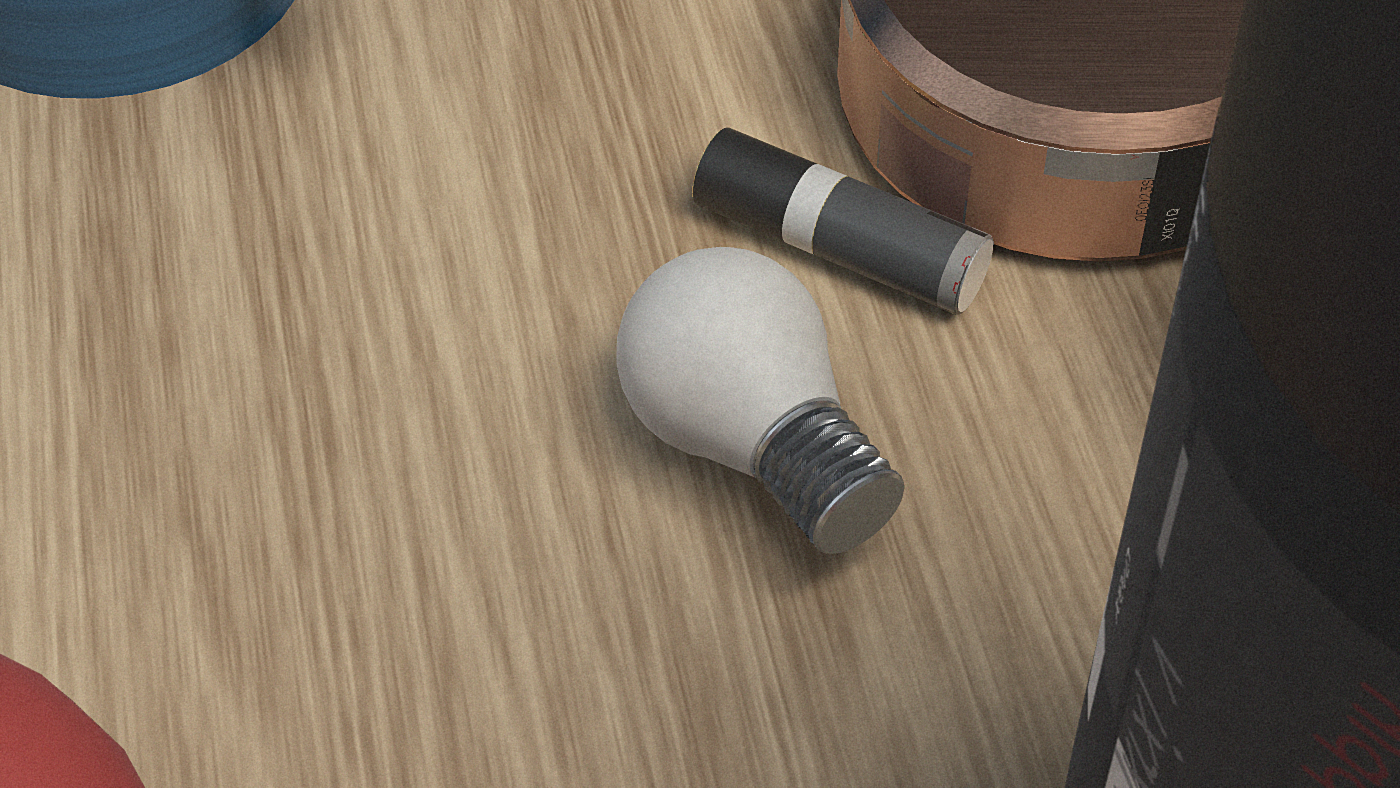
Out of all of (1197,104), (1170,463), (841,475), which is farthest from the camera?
(1197,104)

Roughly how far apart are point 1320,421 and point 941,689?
0.172 m

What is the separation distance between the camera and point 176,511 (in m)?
0.380

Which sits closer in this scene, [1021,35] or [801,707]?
[801,707]

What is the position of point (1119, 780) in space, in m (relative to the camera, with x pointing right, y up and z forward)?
(0.046, -0.042, 0.264)

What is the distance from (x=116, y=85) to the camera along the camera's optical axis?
0.434 m

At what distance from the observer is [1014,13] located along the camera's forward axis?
1.300 feet

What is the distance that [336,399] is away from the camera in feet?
1.291

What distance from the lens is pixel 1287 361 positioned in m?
0.195

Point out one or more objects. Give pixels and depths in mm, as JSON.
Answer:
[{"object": "battery", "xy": [843, 220], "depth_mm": 399}]

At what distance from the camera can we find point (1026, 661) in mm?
362

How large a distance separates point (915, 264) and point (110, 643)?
0.460 ft

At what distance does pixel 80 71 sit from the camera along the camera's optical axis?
0.430m

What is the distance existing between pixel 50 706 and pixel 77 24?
16.7 cm

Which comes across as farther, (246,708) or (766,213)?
(766,213)

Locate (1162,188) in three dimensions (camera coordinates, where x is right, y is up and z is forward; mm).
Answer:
(75, 33, 391)

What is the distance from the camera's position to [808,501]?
1.170 feet
